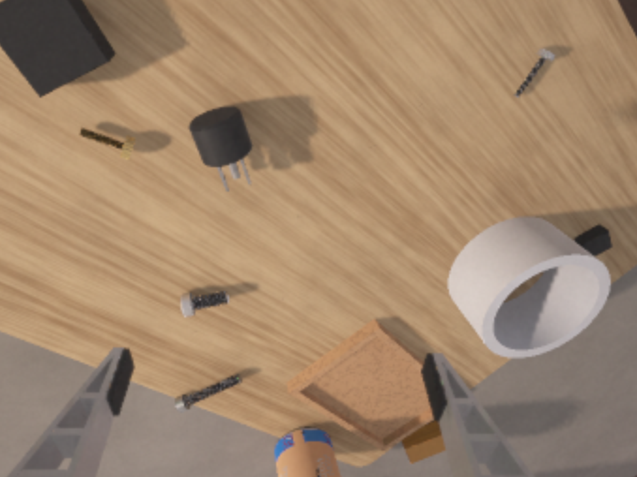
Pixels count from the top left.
Operator: Please determine whether the tray at pixel x=367, y=387 is closer to the camera than the block at pixel x=47, y=32.
(a) No
(b) Yes
Robot: a
Operator: Quick one: depth of the bolt at pixel x=109, y=141?
(a) 51 centimetres
(b) 77 centimetres
(c) 22 centimetres
(d) 34 centimetres
Robot: c
Operator: If you measured from the camera, would the point at x=102, y=322 or the plug at pixel x=222, y=139 be closer?
(a) the plug at pixel x=222, y=139
(b) the point at x=102, y=322
Robot: a
Operator: Let me check the distance from the tray at pixel x=367, y=387 to the plug at pixel x=222, y=139.
(a) 26 centimetres
(b) 106 centimetres
(c) 53 centimetres
Robot: a
Operator: How far away from the viewer does the point at x=624, y=143 sit?
(a) 31 centimetres
(b) 19 centimetres
Robot: a
